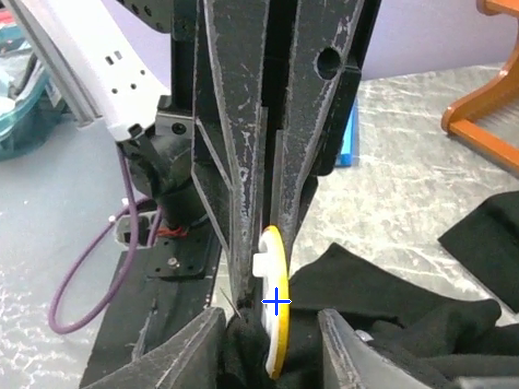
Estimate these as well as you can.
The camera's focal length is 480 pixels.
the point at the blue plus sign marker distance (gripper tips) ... 1.1 in
